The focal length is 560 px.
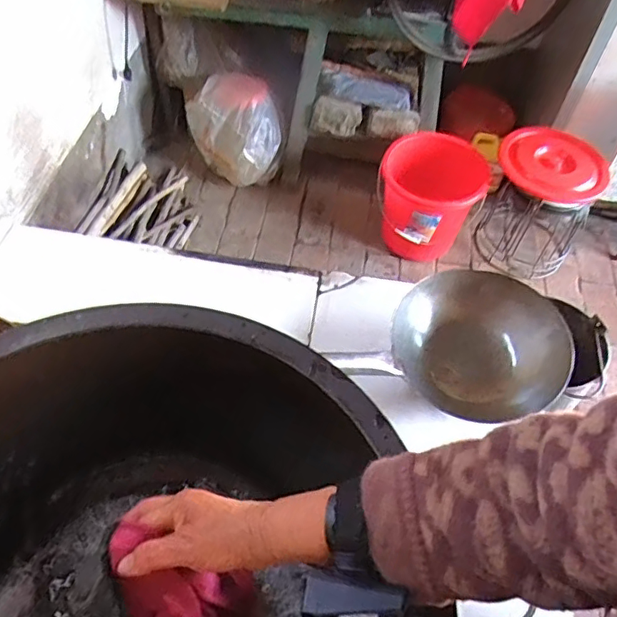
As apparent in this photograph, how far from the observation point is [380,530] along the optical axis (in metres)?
0.378

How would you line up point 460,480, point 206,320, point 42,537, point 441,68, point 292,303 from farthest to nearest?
1. point 441,68
2. point 292,303
3. point 42,537
4. point 206,320
5. point 460,480

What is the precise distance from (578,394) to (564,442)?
0.929 meters

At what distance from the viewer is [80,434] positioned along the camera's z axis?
64.5 centimetres

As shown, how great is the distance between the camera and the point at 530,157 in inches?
56.87

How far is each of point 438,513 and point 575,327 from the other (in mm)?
1206

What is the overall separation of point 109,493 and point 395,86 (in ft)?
4.475

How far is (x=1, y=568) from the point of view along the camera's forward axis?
2.022 ft

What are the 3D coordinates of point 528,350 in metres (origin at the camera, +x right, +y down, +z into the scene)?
(0.262, 0.050, 0.662)

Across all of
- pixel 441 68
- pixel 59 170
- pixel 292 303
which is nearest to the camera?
pixel 292 303

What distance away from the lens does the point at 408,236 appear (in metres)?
1.565

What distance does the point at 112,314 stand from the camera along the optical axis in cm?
59.0

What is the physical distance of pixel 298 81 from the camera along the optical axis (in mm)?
1561

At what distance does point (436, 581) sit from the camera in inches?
14.53

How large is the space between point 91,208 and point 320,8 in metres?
0.792

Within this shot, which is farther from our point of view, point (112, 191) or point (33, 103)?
point (112, 191)

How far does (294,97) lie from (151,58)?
47.1 cm

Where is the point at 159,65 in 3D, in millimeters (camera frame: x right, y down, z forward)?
(-455, -743, 1703)

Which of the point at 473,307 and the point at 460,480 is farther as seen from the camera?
the point at 473,307

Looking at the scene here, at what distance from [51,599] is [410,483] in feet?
1.560

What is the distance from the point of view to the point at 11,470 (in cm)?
62.4

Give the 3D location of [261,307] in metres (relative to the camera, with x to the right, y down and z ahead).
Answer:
(-0.065, -0.001, 0.778)

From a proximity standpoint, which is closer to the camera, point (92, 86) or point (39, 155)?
point (39, 155)
